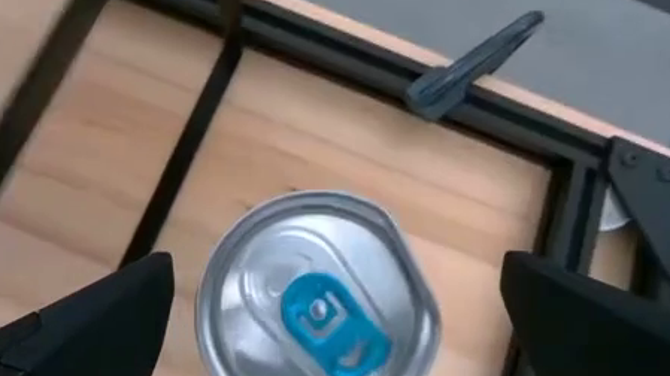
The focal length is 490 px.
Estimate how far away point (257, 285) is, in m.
0.108
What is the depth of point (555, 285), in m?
0.088
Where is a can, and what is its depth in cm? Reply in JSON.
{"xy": [320, 317], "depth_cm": 10.6}
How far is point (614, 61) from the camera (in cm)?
127.3
